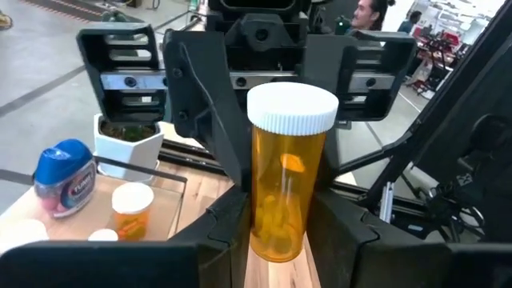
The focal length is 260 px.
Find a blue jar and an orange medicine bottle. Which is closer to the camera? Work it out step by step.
Blue jar: at (65, 177), depth ≈ 30.2 cm
Orange medicine bottle: at (292, 108), depth ≈ 7.9 cm
Compare the depths: 7.9 < 30.2
Answer: orange medicine bottle
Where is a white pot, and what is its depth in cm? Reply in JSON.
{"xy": [138, 153], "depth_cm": 51.0}
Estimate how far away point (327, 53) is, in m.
0.157
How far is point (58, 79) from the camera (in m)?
2.315
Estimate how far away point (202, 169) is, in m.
0.705
